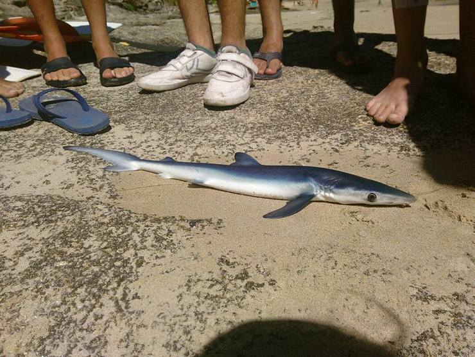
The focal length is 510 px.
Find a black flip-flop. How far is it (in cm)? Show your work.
Location: (63, 66)
Opposite edges: (43, 65), (86, 82)
Apparent span = √((86 − 43)² + (82 − 65)²) = 46 px
Actual span ≈ 16.0 cm
Depth = focal length × actual span / apparent span = 510 × 16.0 / 46 = 177.4 cm
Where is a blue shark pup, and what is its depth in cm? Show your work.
Location: (264, 179)
Opposite edges: (67, 148), (413, 200)
Apparent span = √((413 − 67)² + (200 − 148)²) = 350 px
Actual span ≈ 74.1 cm
Depth = focal length × actual span / apparent span = 510 × 74.1 / 350 = 108.0 cm
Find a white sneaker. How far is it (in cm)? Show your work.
Location: (181, 71)
Opposite edges: (140, 87), (214, 57)
Apparent span = √((214 − 140)² + (87 − 57)²) = 80 px
Actual span ≈ 25.2 cm
Depth = focal length × actual span / apparent span = 510 × 25.2 / 80 = 160.7 cm
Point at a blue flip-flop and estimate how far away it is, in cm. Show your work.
Location: (66, 112)
Opposite edges: (20, 100), (108, 124)
Apparent span = √((108 − 20)² + (124 − 100)²) = 91 px
Actual span ≈ 25.6 cm
Depth = focal length × actual span / apparent span = 510 × 25.6 / 91 = 143.5 cm
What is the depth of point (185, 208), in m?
1.084
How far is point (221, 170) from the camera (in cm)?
112.2
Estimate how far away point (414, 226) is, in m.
1.008
